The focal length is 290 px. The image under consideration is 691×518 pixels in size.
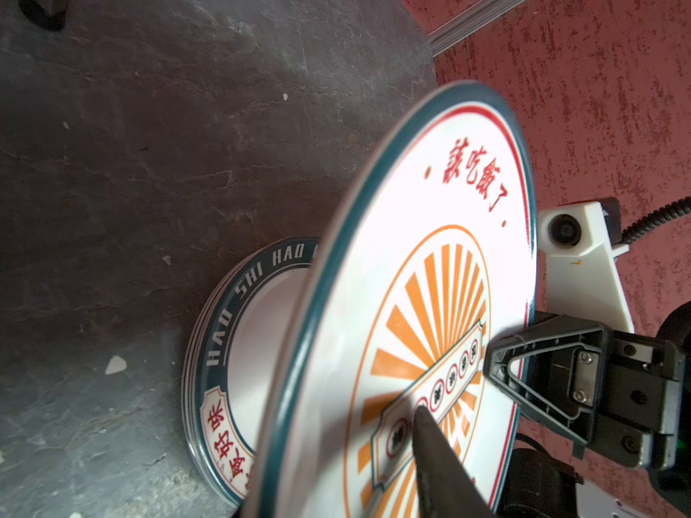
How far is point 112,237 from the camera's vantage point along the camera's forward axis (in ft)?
0.56

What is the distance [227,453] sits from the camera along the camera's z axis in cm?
16.7

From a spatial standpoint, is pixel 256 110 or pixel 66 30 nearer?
pixel 66 30

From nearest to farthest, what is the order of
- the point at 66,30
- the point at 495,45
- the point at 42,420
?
the point at 42,420
the point at 66,30
the point at 495,45

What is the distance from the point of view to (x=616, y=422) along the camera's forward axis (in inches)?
5.90

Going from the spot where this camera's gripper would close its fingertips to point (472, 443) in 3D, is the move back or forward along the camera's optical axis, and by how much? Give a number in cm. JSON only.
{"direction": "forward", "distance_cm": 4.5}

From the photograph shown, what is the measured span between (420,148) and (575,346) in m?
0.17

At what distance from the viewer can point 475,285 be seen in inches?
4.82

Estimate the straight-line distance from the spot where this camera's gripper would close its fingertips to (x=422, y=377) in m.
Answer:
0.03

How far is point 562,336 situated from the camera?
157 millimetres

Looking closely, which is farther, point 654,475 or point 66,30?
point 654,475

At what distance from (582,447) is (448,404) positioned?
11.4 centimetres

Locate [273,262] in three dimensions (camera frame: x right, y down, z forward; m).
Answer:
(-0.049, 0.002, 0.205)

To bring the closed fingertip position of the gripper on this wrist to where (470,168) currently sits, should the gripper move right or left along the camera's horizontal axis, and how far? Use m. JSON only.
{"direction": "right", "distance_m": 0.037}

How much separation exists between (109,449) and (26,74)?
0.18 meters

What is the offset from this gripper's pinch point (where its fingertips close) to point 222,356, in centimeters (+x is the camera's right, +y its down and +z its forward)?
(-7.5, 0.2, 7.7)

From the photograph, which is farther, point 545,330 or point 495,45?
point 495,45

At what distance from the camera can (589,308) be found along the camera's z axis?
0.18 m

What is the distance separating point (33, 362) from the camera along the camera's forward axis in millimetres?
143

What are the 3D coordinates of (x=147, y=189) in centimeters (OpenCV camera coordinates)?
(-12.1, -4.0, 18.7)

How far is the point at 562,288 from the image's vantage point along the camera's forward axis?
0.625 feet

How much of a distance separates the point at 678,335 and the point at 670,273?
17.24 inches

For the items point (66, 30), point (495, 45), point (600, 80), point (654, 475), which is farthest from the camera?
point (495, 45)

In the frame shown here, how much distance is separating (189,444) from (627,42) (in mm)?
801

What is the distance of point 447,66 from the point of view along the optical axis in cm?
68.6

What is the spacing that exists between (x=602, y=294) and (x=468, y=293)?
0.13m

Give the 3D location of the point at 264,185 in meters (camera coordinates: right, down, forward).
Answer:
(-0.068, -0.058, 0.251)
